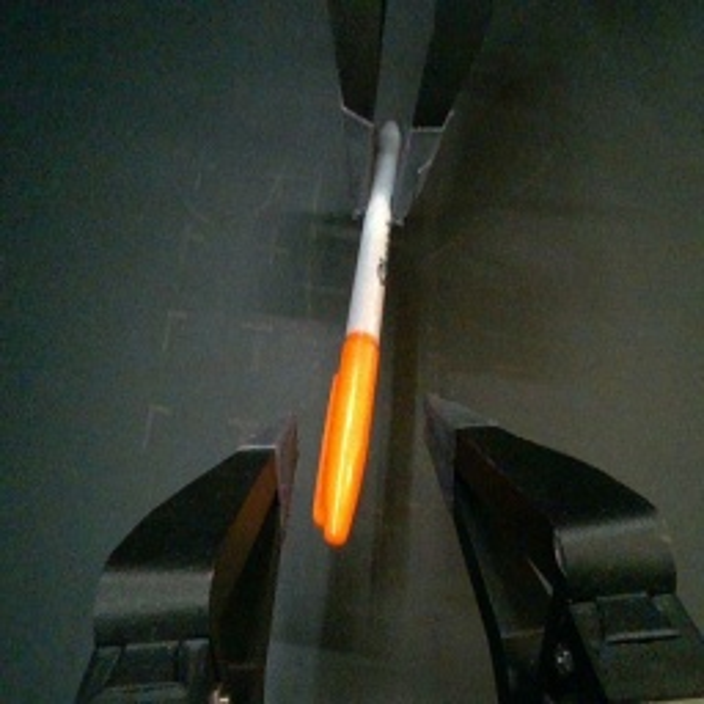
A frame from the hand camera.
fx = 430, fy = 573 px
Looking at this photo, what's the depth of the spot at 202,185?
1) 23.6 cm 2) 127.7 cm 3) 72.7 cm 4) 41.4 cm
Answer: 1
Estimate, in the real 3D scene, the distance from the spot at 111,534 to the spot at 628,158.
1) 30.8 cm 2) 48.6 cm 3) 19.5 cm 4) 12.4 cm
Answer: 1
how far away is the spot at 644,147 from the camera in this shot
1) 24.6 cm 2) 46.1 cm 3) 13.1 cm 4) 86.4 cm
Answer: 1
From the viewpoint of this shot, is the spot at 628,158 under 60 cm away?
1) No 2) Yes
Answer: 2
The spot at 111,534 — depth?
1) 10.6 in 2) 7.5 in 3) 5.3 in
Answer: 2
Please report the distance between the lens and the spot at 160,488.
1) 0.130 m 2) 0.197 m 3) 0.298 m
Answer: 2
